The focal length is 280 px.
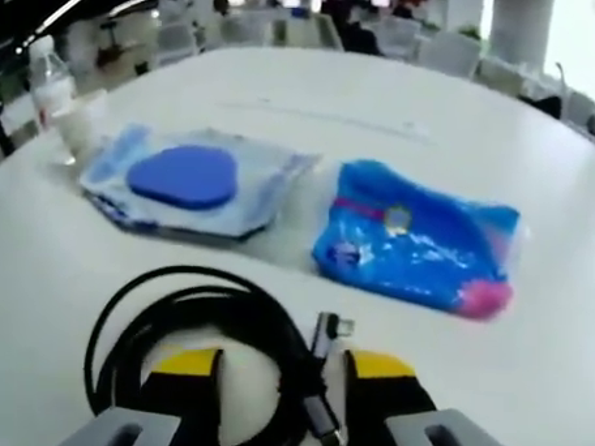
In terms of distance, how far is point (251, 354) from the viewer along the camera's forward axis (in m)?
0.123

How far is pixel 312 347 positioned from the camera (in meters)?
0.116

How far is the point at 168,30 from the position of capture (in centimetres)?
208.8

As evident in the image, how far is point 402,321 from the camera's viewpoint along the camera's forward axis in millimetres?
136

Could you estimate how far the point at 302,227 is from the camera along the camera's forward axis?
186mm

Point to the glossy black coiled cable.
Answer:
(296,373)

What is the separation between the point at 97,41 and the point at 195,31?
3.264 m

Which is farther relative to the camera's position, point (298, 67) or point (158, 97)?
point (298, 67)

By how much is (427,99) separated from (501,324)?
0.412 m

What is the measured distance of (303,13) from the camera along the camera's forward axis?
3367mm

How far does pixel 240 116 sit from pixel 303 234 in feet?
0.713

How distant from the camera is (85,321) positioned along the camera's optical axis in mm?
124

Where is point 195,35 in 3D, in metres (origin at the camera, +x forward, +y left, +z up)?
(2.180, 0.990, 1.901)

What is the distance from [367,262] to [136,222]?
0.160 metres

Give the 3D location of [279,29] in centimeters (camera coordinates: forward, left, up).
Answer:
(354.5, 21.8, 302.6)

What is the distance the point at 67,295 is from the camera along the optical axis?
13.6 centimetres

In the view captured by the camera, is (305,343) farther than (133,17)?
No

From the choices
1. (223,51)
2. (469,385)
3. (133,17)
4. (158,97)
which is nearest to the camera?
(469,385)
